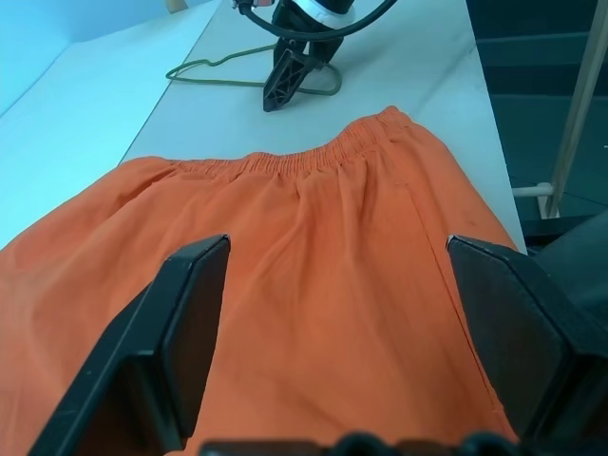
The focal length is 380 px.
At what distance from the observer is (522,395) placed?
71 mm

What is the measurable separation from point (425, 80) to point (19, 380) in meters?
0.397

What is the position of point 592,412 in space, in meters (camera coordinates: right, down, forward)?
(0.047, 0.030, 0.060)

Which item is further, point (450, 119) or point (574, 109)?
point (574, 109)

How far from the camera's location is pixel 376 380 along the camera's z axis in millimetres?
183

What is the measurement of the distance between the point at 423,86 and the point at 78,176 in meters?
0.393

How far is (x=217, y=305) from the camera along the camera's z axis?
0.092 meters

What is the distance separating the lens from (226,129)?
39.5cm

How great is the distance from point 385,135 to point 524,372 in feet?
0.746

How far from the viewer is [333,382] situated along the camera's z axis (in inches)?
7.57

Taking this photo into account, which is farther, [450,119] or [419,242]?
[450,119]

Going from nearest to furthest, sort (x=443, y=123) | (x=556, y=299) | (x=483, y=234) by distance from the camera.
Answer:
(x=556, y=299), (x=483, y=234), (x=443, y=123)

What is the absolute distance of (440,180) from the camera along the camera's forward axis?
0.224 metres

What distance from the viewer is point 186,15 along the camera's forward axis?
2.219 feet

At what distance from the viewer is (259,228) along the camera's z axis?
27.0 cm

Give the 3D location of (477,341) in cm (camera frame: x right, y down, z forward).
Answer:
(4.2, 2.7, 9.0)

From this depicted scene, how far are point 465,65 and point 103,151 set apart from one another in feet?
1.355

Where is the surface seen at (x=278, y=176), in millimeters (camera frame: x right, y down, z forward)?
(-20, -43, 302)

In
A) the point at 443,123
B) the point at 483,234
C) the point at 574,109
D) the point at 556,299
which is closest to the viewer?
the point at 556,299

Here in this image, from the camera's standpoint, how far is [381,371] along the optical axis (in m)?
0.184

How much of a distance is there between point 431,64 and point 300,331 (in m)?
0.274

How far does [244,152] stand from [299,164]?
0.260 feet

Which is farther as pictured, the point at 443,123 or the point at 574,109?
the point at 574,109
